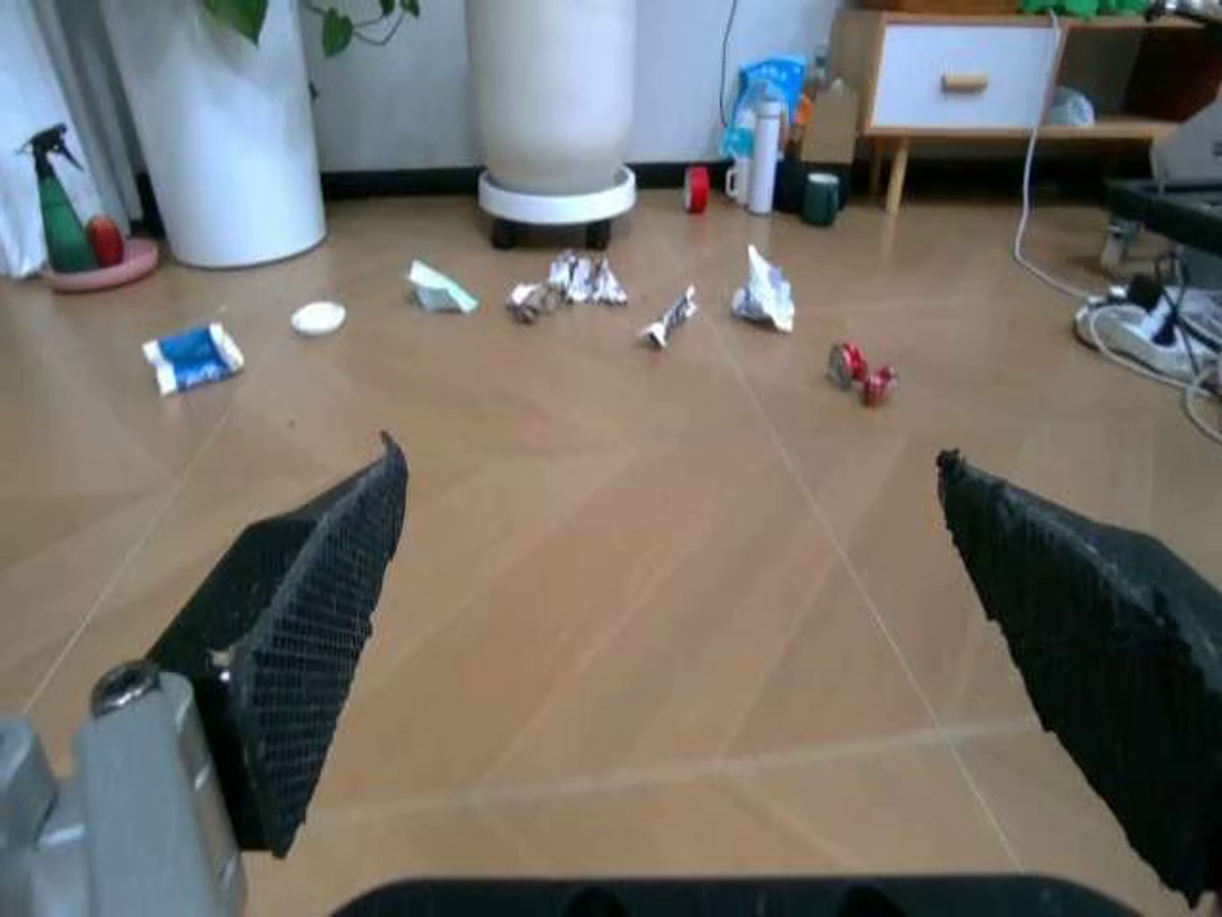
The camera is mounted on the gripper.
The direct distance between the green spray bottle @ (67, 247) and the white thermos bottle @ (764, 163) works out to 1.640 m.
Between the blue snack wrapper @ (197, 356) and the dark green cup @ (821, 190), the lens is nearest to the blue snack wrapper.
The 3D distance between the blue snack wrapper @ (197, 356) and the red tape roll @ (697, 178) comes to 1.243 m.
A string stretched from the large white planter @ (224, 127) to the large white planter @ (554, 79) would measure 0.705 m.
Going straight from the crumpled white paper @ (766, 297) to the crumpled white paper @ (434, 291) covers 0.642 m.
